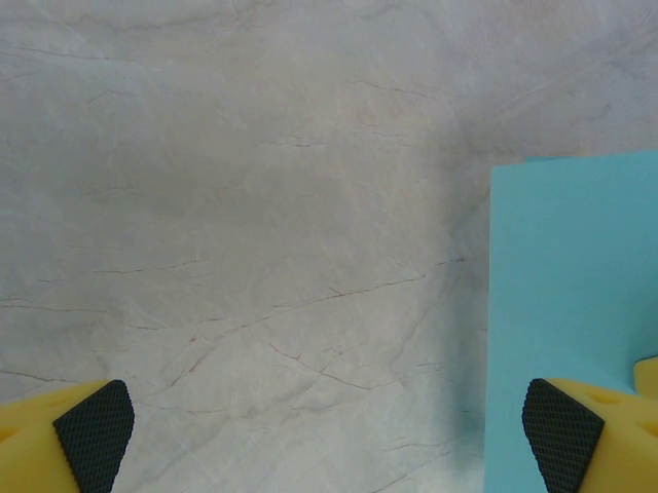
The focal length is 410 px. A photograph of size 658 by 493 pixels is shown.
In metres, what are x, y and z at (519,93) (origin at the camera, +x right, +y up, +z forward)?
(0.161, 0.126, 0.327)

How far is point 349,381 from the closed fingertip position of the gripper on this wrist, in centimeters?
11.5

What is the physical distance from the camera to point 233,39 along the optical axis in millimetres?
201

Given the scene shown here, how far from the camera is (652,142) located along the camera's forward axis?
45.1 cm

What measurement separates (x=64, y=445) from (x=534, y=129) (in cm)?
36.4

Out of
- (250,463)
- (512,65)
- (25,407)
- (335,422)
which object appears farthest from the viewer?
(512,65)

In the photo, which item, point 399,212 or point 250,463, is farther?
point 399,212

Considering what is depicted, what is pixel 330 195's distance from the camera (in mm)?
215

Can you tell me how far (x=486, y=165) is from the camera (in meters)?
0.29

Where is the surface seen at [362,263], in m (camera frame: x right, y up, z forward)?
(0.021, -0.008, 0.219)

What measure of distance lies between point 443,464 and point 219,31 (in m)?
0.26

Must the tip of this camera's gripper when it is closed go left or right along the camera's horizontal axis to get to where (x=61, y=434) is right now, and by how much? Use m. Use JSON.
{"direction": "left", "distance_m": 0.046}

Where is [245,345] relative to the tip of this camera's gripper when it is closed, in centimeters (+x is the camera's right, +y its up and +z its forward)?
(-3.5, -0.8, 8.6)

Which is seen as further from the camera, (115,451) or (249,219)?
(249,219)

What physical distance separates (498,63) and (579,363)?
0.24 m

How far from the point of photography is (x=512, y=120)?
0.32 metres

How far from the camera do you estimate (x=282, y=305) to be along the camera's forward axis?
0.627 ft

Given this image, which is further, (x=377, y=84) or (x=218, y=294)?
(x=377, y=84)

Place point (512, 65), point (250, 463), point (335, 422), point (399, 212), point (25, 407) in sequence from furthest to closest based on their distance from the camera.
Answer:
point (512, 65)
point (399, 212)
point (335, 422)
point (250, 463)
point (25, 407)

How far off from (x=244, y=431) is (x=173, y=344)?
0.160ft

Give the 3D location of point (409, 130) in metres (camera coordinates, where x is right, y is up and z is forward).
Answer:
(0.054, 0.074, 0.254)

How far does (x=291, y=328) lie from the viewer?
0.19m

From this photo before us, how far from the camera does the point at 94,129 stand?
0.16 meters

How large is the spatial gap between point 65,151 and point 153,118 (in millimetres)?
38

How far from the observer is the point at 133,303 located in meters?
0.16

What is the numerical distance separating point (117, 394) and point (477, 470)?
0.738 feet

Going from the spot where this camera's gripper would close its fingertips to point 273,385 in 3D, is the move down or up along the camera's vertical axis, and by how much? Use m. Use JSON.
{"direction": "down", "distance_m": 0.027}
